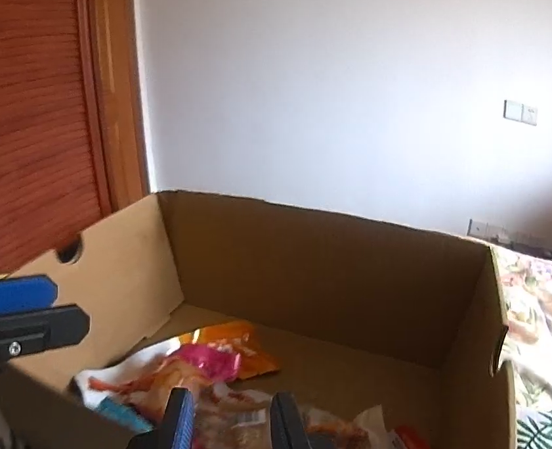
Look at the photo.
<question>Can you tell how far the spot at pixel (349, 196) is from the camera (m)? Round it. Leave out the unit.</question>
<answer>2.0</answer>
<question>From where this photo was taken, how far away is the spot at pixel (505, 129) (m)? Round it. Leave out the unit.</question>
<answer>1.6</answer>
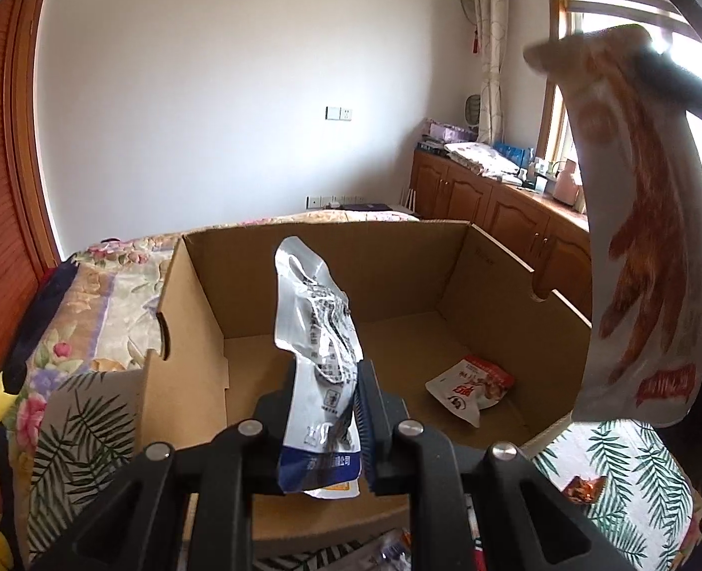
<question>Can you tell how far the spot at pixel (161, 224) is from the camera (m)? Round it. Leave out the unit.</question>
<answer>1.6</answer>
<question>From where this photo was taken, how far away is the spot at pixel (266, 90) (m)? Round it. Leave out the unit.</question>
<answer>1.5</answer>
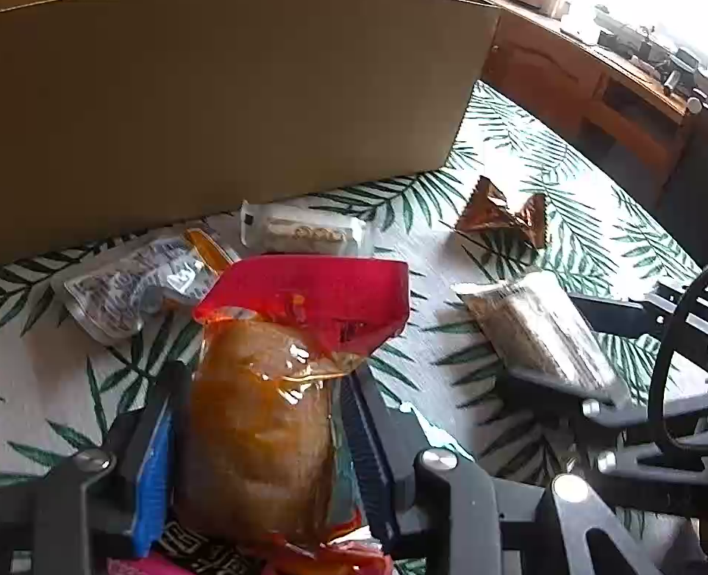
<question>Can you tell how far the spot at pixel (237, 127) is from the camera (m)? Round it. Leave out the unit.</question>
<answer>0.2</answer>
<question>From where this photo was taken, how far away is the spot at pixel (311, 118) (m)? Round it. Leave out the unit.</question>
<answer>0.2</answer>
